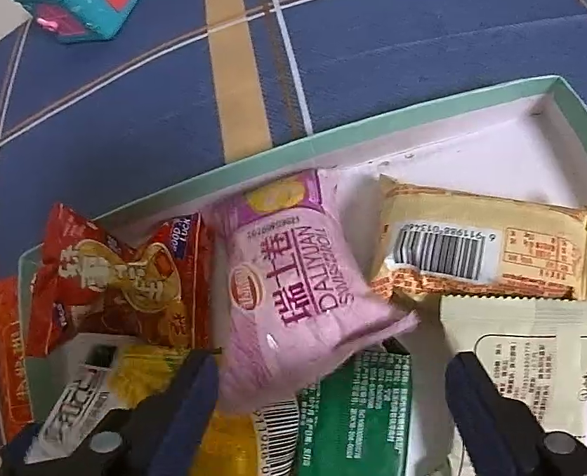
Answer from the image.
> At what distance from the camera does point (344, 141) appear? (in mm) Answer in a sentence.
The camera is separated from point (344, 141) by 185 mm.
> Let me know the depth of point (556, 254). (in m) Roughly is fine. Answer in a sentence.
The distance between the lens and point (556, 254) is 0.13 m.
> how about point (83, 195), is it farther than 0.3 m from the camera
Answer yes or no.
no
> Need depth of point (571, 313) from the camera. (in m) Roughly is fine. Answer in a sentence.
Along the camera's viewing axis, point (571, 313) is 0.12 m out.
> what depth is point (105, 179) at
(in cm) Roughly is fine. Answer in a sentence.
The depth of point (105, 179) is 24 cm.
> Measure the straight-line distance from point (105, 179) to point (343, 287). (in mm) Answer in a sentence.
Between point (105, 179) and point (343, 287), the distance is 172 mm.
